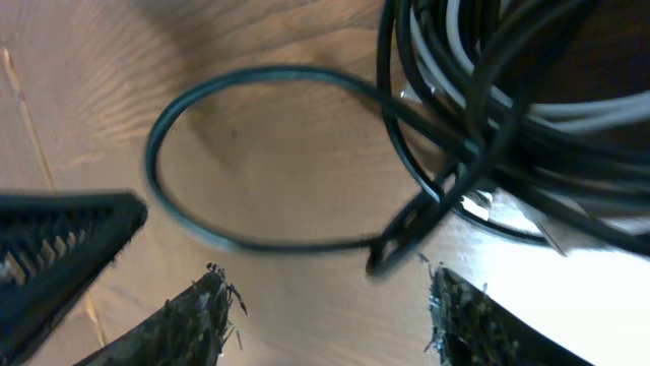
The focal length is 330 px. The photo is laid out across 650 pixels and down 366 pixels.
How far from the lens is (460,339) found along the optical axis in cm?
7.3

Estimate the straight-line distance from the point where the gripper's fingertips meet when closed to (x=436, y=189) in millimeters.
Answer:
68

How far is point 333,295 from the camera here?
19.5cm

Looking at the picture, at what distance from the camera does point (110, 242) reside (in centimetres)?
14.7

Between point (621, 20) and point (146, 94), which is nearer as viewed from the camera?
point (621, 20)

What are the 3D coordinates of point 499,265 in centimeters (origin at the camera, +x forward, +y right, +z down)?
(13.0, 7.0, 3.3)

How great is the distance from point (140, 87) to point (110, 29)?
0.07m

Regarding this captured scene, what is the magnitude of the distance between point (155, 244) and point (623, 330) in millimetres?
362

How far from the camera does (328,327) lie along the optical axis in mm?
205

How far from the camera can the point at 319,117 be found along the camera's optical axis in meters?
0.17

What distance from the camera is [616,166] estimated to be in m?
0.09

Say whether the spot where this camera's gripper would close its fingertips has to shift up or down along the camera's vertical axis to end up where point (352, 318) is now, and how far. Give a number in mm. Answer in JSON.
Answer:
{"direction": "down", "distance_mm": 44}

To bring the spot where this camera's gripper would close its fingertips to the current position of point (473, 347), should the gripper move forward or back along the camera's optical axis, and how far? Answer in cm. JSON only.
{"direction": "back", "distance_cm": 2.8}

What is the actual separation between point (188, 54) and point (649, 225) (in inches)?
9.80

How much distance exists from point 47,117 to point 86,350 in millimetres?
426

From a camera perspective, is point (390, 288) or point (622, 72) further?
point (390, 288)

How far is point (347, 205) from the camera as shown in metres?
0.17

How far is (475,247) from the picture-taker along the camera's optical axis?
0.440ft

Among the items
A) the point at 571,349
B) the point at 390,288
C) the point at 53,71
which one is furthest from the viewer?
the point at 53,71

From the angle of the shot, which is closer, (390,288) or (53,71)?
(390,288)

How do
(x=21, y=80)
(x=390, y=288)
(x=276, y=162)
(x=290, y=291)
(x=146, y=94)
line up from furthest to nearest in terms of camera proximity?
(x=21, y=80) > (x=146, y=94) > (x=290, y=291) > (x=276, y=162) > (x=390, y=288)

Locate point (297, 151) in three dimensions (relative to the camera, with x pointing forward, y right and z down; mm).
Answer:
(184, -14, -16)

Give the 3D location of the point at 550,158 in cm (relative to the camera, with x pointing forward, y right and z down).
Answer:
(10.2, 7.1, -0.7)

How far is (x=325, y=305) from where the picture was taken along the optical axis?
202 mm

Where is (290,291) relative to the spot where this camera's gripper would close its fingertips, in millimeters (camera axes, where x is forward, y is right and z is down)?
(125, -20, 38)

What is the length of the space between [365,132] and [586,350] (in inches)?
4.65

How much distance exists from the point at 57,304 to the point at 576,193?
0.19m
